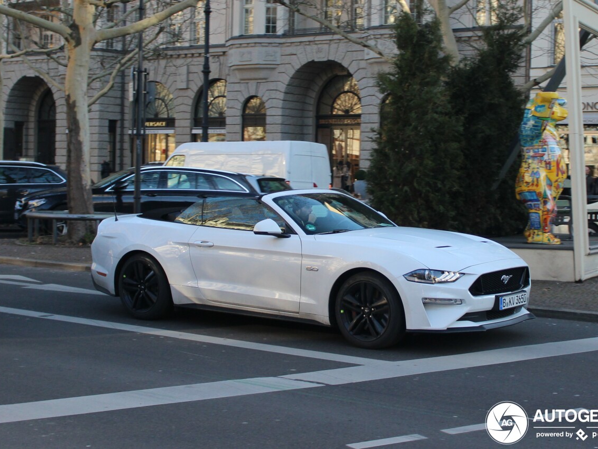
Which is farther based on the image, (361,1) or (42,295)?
(361,1)

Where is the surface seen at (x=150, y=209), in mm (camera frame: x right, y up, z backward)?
(-3285, 325, -17607)

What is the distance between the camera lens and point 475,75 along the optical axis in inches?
543

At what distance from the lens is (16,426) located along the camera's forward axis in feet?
16.4

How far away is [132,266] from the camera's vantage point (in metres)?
8.94

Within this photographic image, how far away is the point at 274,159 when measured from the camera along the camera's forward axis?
20420 millimetres

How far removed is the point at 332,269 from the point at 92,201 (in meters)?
11.1

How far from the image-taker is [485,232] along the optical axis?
46.9 ft

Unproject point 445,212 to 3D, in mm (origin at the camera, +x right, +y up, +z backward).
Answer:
(2349, 194, -12687)

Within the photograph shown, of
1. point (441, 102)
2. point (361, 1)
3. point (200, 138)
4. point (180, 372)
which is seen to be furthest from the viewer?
point (200, 138)

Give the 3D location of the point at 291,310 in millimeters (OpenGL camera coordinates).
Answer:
(-76, -832, -7667)

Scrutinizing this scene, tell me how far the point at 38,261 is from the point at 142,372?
27.2ft

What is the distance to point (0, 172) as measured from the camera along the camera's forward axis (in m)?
19.8

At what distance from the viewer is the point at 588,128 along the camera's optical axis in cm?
2988

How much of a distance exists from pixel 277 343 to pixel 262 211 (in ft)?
4.53

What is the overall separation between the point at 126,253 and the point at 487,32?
8.50 metres

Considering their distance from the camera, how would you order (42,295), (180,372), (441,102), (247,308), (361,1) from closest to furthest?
(180,372) → (247,308) → (42,295) → (441,102) → (361,1)

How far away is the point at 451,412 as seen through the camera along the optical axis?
5.33m

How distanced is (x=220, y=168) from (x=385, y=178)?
8765 mm

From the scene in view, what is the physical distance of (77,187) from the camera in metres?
16.9

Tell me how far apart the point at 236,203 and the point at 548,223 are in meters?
5.75

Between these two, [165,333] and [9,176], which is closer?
[165,333]

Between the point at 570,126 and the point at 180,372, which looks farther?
the point at 570,126
